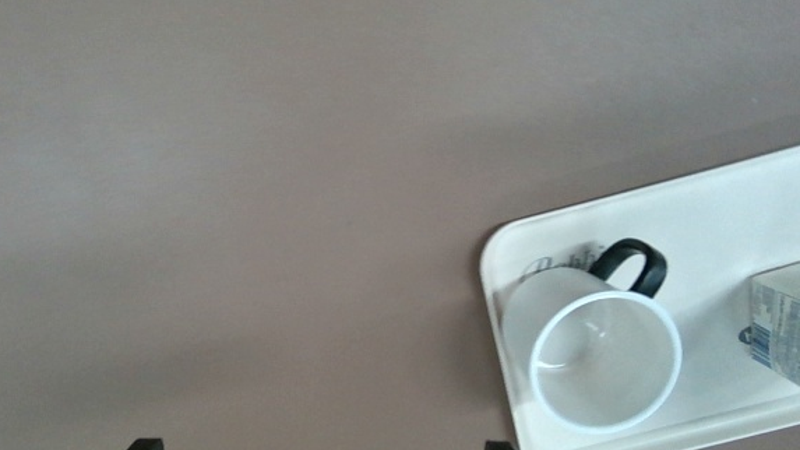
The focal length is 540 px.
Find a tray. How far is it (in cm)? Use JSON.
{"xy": [723, 225], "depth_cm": 40.2}
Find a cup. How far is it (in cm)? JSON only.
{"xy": [596, 347], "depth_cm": 42.1}
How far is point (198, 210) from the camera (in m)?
0.40
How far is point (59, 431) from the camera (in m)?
0.44
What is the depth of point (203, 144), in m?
0.39
